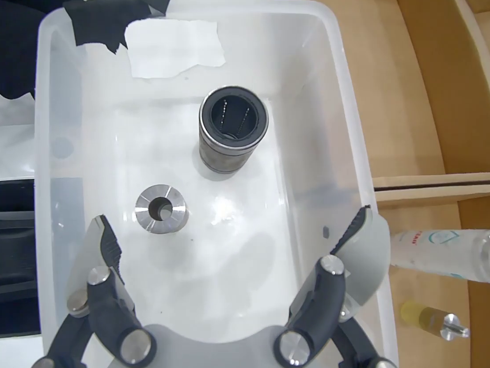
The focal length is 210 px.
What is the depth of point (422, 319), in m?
0.191
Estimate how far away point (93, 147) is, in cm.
20.9
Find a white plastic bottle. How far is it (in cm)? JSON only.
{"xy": [438, 256], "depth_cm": 15.9}
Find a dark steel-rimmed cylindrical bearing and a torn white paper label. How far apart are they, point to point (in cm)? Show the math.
Dark steel-rimmed cylindrical bearing: pixel (233, 115), depth ≈ 17.6 cm
Torn white paper label: pixel (162, 47), depth ≈ 15.7 cm
Offset across the image ≈ 7.1 cm
Depth offset = 17.6 - 15.7 = 1.9 cm
Total distance = √(offset across the image² + depth offset²) = √(7.1² + 1.9²) = 7.3 cm
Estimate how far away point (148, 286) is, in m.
0.200
